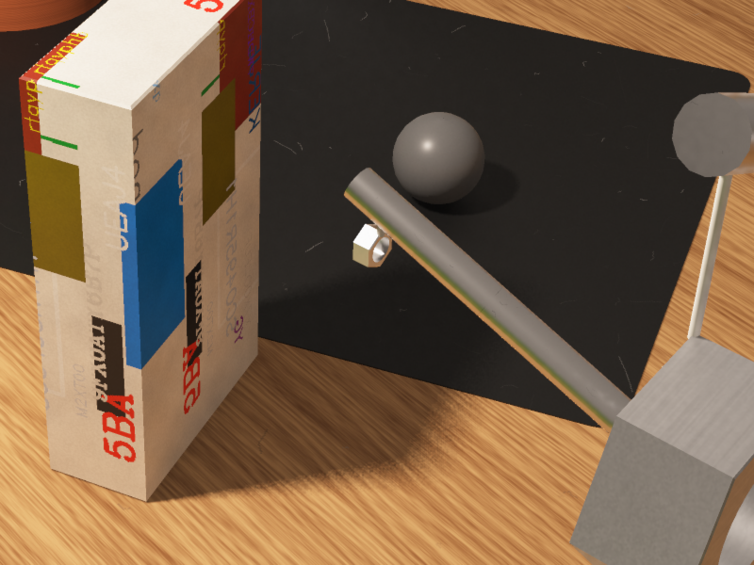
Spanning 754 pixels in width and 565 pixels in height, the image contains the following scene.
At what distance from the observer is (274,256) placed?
29.80 inches

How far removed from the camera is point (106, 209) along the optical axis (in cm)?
56.7

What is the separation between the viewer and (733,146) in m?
0.254

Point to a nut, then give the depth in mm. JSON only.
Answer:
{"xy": [371, 247], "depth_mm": 449}

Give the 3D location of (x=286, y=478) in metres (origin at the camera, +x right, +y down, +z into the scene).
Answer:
(-0.033, 0.071, 0.653)

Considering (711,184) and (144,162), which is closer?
(144,162)

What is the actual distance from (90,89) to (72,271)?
7.0 centimetres

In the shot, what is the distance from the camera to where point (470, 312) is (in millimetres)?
734

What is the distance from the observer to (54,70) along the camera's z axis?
1.820ft

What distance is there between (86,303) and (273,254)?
0.172 m

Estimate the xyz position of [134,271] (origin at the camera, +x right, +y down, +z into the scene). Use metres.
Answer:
(-0.077, -0.003, 0.578)

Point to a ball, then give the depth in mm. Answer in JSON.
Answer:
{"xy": [438, 158], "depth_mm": 766}

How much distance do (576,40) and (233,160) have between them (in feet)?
1.090

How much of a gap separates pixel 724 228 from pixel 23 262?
0.300 m

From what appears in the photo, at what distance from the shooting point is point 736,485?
26.6cm

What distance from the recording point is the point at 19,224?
76.6 cm

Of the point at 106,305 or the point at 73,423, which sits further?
the point at 73,423

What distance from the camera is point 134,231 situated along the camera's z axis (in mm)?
568
